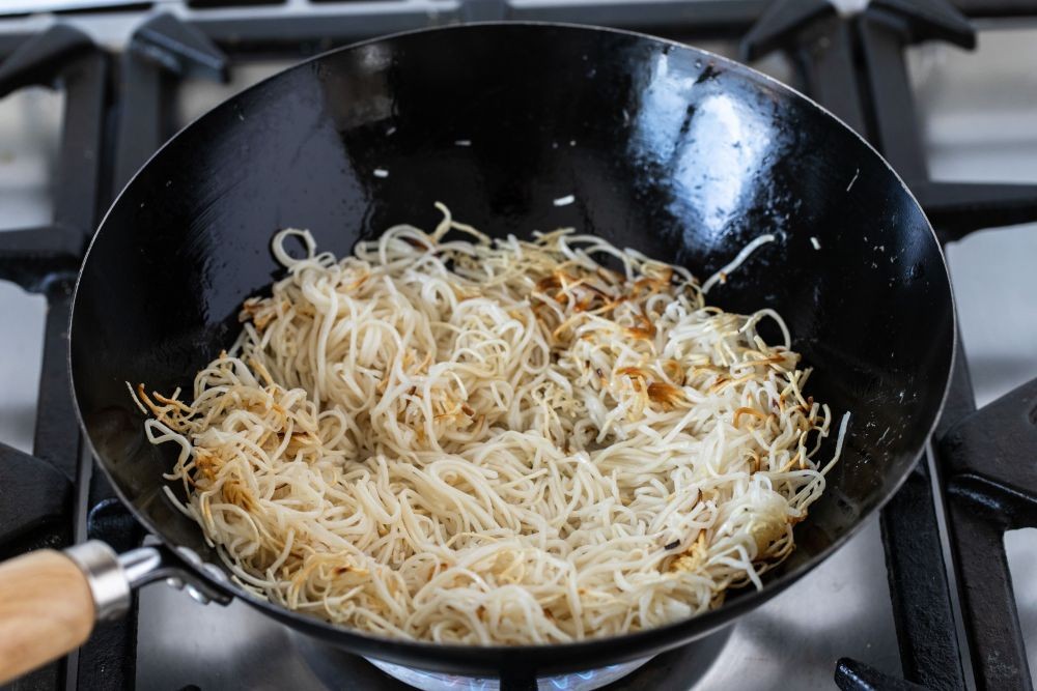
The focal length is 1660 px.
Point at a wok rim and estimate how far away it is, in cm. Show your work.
Position in the image: (577, 648)
Endpoints: (116, 492), (950, 380)
Span in the image = sqrt((950 - 116)^2 + (492 - 380)^2) = 841 px
Real span ≈ 30.5 cm
Depth = focal length * real span / span in the image = 1660 * 30.5 / 841 = 60.2 cm
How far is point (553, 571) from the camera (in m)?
0.687
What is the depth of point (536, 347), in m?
0.790
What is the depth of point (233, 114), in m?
0.779
